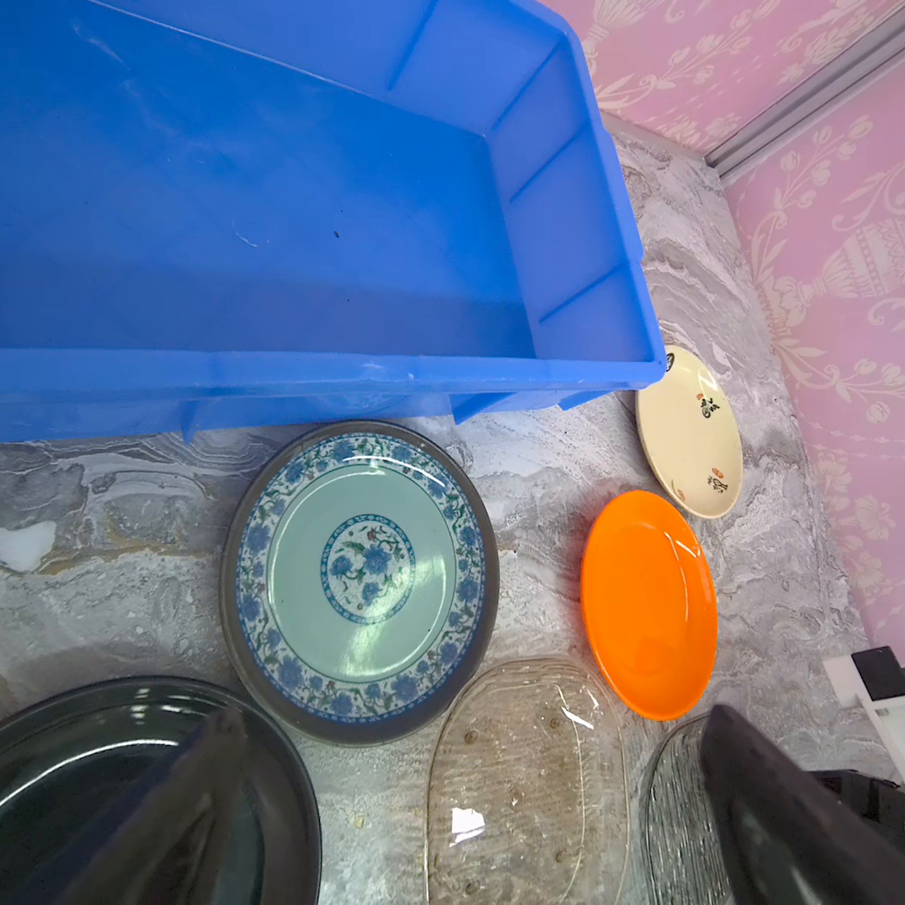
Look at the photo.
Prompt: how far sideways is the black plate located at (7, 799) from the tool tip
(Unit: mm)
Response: left by 157

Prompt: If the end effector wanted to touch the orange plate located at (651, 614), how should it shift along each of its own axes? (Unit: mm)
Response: right by 138, down by 196 and forward by 230

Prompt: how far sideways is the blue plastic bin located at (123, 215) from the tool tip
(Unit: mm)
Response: left by 166

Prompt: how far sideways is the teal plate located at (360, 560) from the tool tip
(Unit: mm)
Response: left by 60

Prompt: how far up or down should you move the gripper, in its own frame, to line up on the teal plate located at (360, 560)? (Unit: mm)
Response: down by 86

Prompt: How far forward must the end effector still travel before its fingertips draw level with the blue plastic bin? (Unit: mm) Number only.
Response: 198

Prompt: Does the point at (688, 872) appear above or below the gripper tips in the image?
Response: below

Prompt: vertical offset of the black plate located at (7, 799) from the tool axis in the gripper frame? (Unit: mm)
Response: down by 89

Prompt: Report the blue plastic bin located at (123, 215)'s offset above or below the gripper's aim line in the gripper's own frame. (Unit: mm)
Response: up by 71

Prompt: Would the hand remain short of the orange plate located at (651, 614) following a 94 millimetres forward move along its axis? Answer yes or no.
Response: yes

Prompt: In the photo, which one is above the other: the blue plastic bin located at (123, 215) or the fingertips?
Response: the blue plastic bin located at (123, 215)

